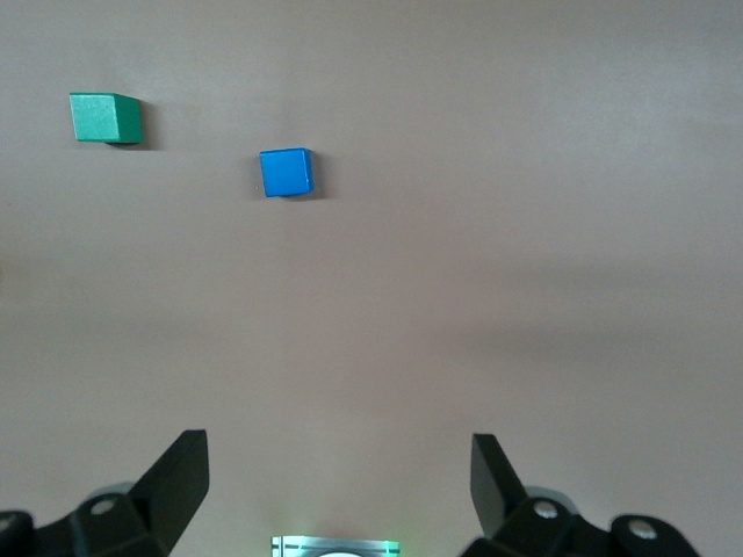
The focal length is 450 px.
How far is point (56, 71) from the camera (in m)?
0.51
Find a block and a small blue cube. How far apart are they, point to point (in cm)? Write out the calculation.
Block: pixel (105, 116), depth ≈ 47.7 cm
Small blue cube: pixel (285, 167), depth ≈ 49.2 cm
Difference across the image ≈ 19.7 cm
Depth difference = 49.2 − 47.7 = 1.5 cm
Straight-line distance = √(difference across the image² + depth difference²) = √(19.7² + 1.5²) = 19.8 cm
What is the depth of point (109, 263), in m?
0.57
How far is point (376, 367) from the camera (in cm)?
60.7
